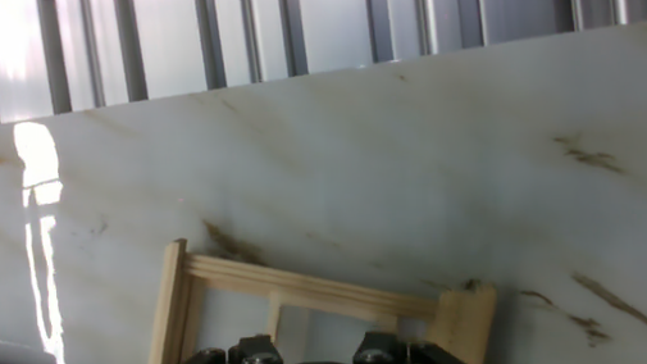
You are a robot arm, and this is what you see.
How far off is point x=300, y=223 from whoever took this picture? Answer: 0.275 m
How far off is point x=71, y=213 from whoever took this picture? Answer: 0.291 m
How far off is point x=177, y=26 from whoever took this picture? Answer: 0.278 m
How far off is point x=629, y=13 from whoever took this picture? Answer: 0.249 m
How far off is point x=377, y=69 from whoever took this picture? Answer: 0.264 m
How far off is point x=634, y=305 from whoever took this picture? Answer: 0.256 m
